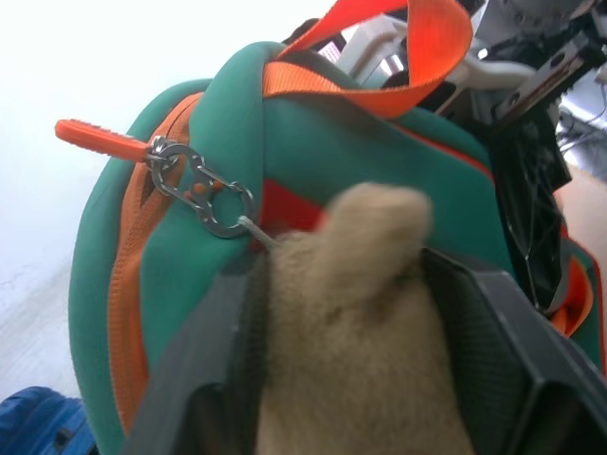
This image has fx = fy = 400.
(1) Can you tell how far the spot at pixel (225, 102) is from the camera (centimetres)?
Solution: 11.3 centimetres
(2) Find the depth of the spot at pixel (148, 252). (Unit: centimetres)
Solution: 9.7 centimetres
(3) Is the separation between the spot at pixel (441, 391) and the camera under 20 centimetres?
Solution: yes
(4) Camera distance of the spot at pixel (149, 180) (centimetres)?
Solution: 10.6 centimetres
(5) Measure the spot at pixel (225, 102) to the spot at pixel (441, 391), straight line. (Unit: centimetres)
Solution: 9.1 centimetres
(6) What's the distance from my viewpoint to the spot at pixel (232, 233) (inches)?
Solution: 3.9 inches
